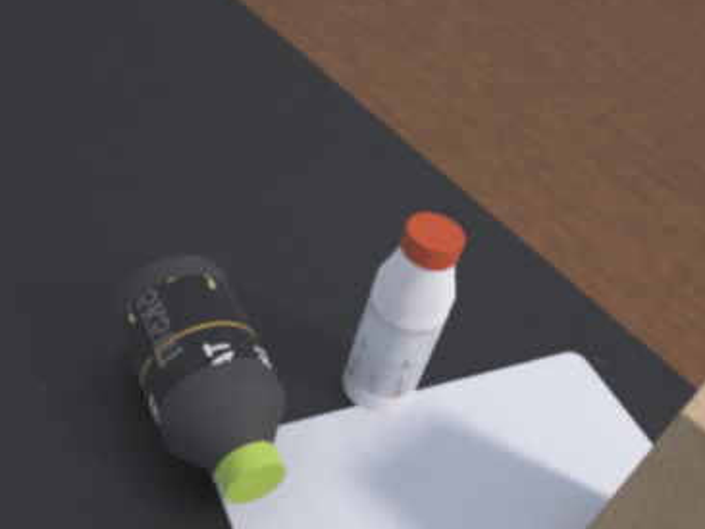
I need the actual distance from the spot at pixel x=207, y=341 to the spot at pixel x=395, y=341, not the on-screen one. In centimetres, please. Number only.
9.8
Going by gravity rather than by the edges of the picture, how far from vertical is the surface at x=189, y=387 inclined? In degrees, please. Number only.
53
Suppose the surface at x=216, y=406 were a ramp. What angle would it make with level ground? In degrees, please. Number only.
42
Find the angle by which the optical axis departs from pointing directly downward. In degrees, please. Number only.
49
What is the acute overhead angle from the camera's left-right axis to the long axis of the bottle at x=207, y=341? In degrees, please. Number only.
63
